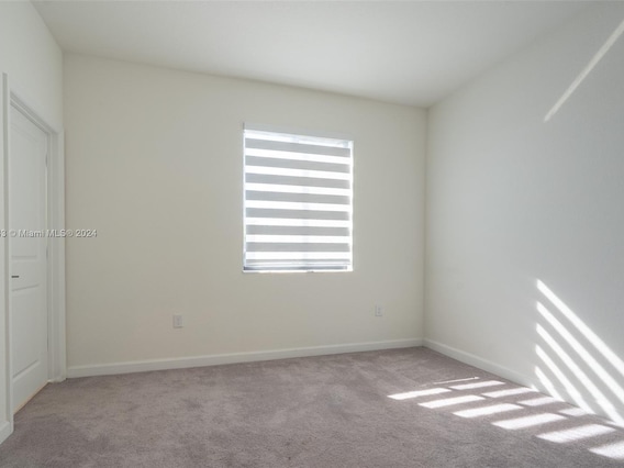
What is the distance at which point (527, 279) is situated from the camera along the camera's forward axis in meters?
2.88

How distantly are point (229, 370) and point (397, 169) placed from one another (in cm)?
277

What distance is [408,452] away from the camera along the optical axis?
6.25 feet

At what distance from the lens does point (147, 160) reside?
124 inches

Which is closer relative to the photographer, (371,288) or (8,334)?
(8,334)

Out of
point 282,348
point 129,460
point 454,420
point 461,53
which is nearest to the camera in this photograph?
point 129,460

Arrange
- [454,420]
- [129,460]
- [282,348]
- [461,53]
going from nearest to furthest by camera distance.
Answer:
[129,460] < [454,420] < [461,53] < [282,348]

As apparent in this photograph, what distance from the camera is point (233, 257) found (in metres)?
3.39

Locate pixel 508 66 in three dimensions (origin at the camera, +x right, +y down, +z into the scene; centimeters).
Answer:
(171, -146, 308)

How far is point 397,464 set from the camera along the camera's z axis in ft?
5.89

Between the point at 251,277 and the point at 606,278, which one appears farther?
the point at 251,277

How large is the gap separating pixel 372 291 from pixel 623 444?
226cm

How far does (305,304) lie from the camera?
11.9 feet

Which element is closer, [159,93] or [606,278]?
[606,278]

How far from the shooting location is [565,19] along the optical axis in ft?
8.40

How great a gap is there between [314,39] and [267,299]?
7.76 ft

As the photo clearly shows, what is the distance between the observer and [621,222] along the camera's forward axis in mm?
2248

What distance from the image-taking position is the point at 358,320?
384 cm

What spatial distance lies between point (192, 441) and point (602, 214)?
2957 mm

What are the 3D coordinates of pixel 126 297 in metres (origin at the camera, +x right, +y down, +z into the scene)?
(-1.65, 0.56, 3.09)

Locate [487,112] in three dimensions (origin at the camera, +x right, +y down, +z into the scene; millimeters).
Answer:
(1647, -1141, 3305)

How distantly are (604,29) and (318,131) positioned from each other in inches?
91.7

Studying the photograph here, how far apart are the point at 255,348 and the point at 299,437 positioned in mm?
1492
